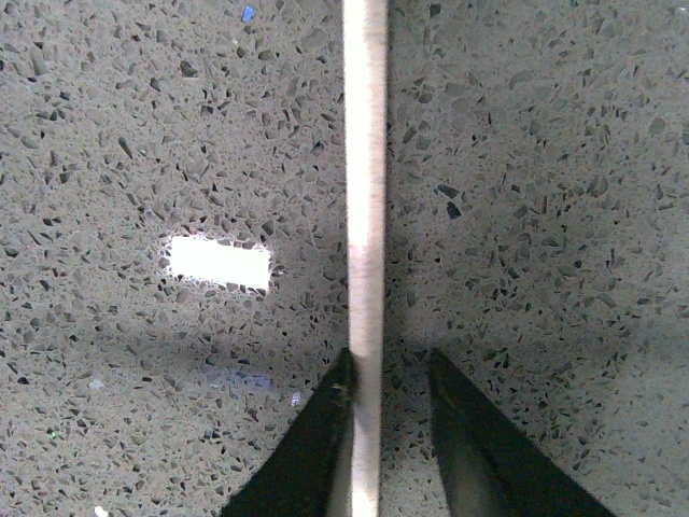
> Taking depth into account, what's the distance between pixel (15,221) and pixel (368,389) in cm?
8.7 centimetres
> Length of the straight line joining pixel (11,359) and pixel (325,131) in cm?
9.3 centimetres
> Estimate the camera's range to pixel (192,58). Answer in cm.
8.4 centimetres
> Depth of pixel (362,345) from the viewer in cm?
9.6 centimetres
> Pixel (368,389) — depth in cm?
9.9 centimetres
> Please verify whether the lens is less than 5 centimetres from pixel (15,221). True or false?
false
